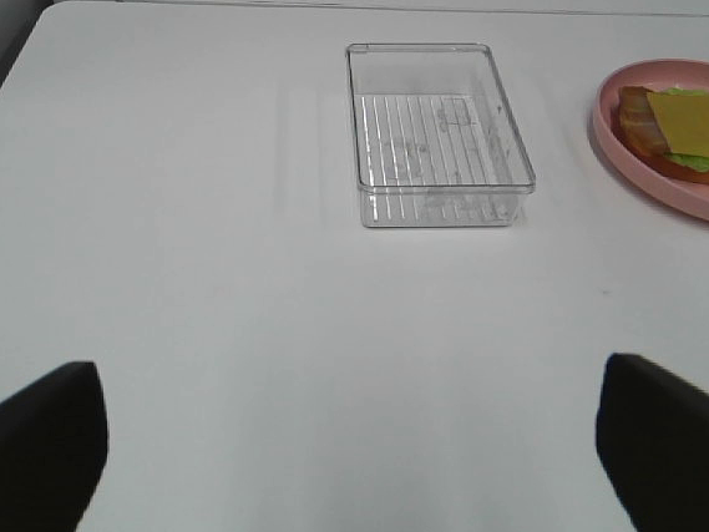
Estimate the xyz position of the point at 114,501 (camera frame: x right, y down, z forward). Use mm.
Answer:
(-132, 129, 345)

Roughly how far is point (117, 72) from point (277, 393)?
0.375 m

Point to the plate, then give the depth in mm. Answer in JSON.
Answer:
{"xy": [616, 142], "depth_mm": 513}

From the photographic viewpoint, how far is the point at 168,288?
43.5 cm

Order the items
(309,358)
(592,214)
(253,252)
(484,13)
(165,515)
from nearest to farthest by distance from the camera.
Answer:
(165,515)
(309,358)
(253,252)
(592,214)
(484,13)

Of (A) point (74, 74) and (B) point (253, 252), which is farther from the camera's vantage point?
(A) point (74, 74)

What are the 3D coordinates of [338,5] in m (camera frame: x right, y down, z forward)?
(-0.018, -0.292, 0.681)

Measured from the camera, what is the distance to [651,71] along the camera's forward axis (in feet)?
1.933

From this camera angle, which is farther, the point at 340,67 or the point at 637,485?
the point at 340,67

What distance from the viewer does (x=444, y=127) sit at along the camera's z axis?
1.827 feet

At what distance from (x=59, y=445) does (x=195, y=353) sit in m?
0.307

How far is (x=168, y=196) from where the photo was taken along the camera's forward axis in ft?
1.607

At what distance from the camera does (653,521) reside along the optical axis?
10.6 centimetres

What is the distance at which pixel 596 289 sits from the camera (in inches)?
17.74

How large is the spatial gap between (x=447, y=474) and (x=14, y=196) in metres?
0.384

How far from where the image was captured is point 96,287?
43.3 cm

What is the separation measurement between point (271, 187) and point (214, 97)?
13.1 cm

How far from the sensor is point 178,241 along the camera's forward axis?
0.462 m
